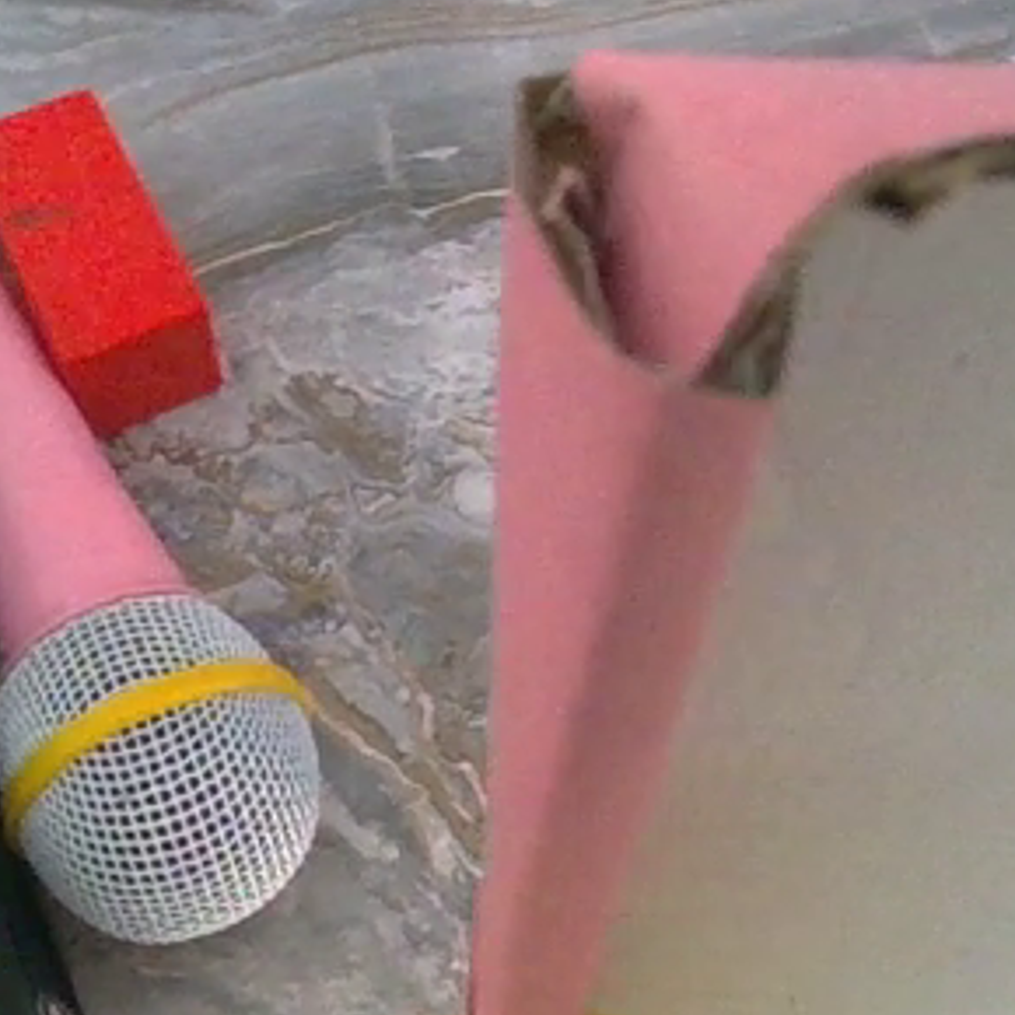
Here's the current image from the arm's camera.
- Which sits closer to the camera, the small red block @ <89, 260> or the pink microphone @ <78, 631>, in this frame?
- The pink microphone, by the look of it.
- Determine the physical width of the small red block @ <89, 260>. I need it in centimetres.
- Close to 3.1 centimetres.
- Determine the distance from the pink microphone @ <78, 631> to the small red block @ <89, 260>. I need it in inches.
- It comes to 3.3 inches.
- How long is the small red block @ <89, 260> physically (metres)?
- Looks like 0.066 metres.
